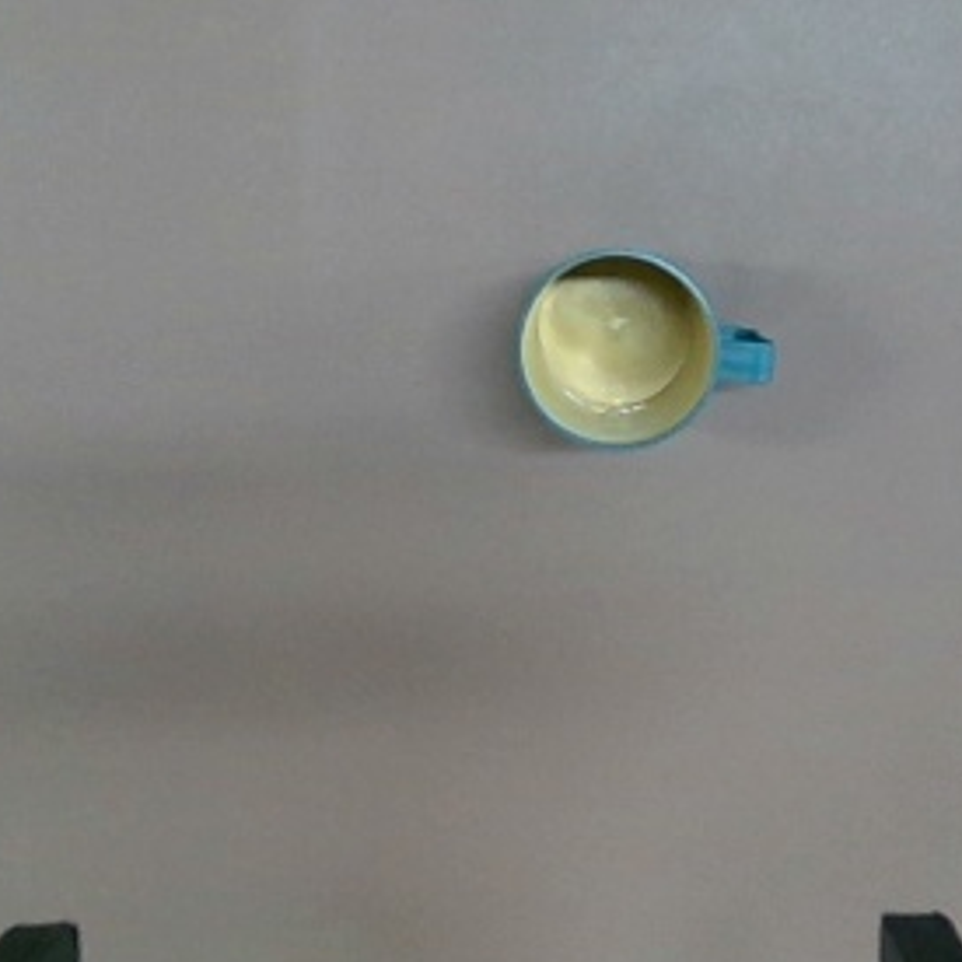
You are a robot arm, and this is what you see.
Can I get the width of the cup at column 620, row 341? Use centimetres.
9.0

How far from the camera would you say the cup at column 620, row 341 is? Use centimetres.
63.0

